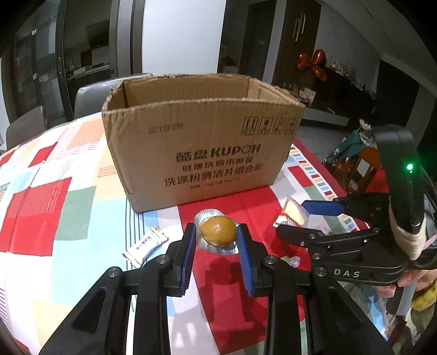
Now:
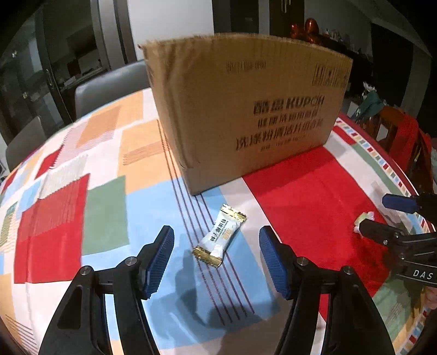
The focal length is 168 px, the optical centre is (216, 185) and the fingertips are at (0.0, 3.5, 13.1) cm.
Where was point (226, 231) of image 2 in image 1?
[149, 245]
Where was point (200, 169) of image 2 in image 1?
[138, 196]
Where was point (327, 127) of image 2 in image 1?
[271, 170]
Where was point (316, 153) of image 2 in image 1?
[257, 193]
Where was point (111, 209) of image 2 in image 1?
[81, 210]
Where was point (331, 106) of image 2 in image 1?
[273, 152]
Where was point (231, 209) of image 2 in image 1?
[158, 230]
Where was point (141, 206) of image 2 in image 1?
[101, 213]
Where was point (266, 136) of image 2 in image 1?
[193, 177]
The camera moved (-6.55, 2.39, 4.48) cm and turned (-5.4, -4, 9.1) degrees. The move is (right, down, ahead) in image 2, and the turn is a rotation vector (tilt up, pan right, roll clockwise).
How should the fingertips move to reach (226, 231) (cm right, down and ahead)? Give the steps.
In image 1: (149, 245)
Lens distortion: too large to triangulate
Estimated depth ≈ 14.6 cm
Right of the camera = (x - centre x) * depth / focal length = (226 - 216) * 14.6 / 168 = 0.9 cm
Down from the camera = (y - centre y) * depth / focal length = (231 - 185) * 14.6 / 168 = 4.0 cm
Offset = (right, down, depth) - fingertips = (0.9, 4.0, 14.6) - (0.0, 3.5, 13.1) = (0.9, 0.5, 1.5) cm
Between the fingers? maybe
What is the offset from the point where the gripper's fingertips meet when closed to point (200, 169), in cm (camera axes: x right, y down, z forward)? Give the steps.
In image 1: (138, 196)
Lens distortion: too large to triangulate
Estimated depth ≈ 15.4 cm
Right of the camera = (x - centre x) * depth / focal length = (200 - 216) * 15.4 / 168 = -1.5 cm
Down from the camera = (y - centre y) * depth / focal length = (169 - 185) * 15.4 / 168 = -1.5 cm
Offset = (right, down, depth) - fingertips = (-1.5, -1.5, 15.4) - (0.0, 3.5, 13.1) = (-1.5, -5.0, 2.3) cm
Between the fingers? no
